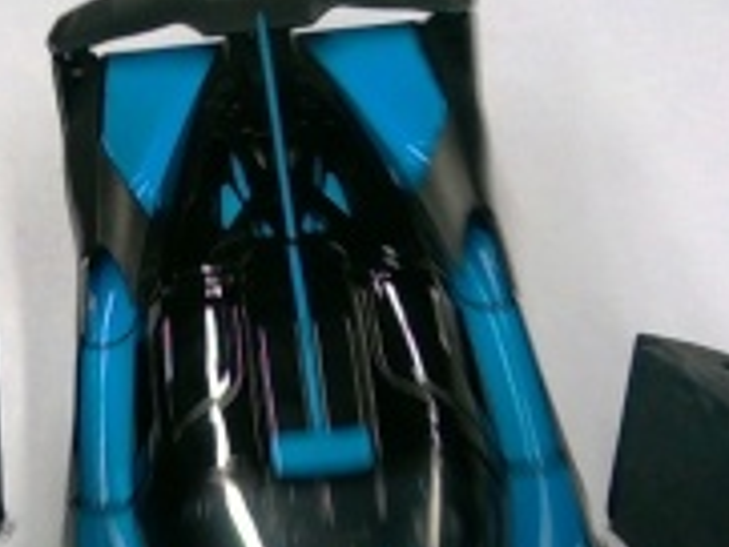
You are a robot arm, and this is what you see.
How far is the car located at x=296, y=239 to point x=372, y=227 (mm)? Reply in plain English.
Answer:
10 mm or so.
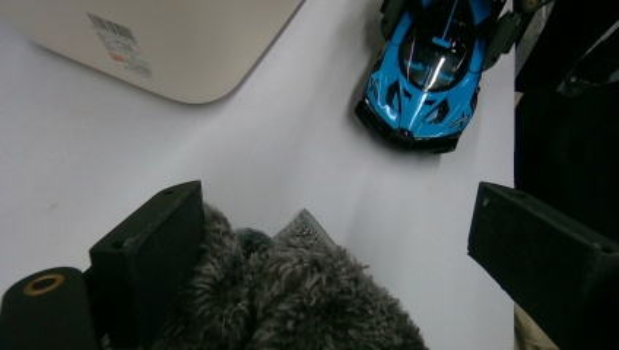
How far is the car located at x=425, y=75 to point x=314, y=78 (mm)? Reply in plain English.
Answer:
78 mm or so.
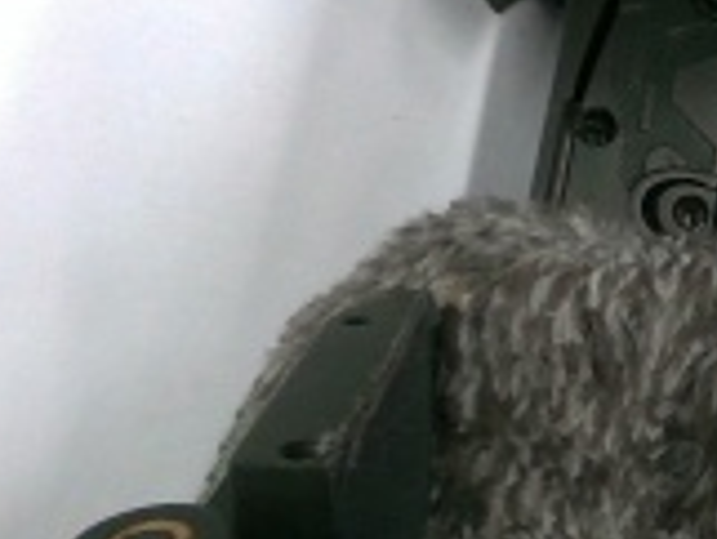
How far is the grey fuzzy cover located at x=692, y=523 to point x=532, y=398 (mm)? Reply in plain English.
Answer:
20 mm or so.
